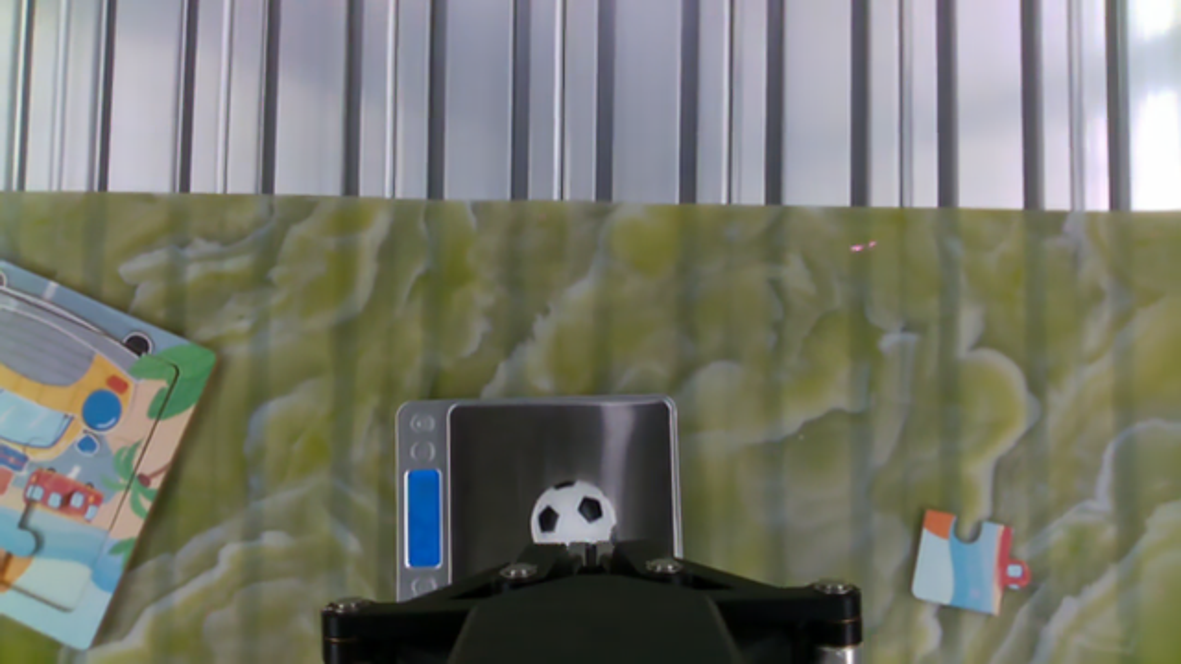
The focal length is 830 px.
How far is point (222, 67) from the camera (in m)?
0.407
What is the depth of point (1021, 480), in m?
0.391
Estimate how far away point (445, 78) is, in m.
0.406
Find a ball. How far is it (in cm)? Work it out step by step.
Location: (572, 517)
Edge pixels: (532, 512), (615, 512)
Span in pixels = 615 − 532 = 83 px
Physical span ≈ 3.5 cm
Distance = focal length × physical span ÷ span in pixels = 830 × 3.5 ÷ 83 = 35.0 cm
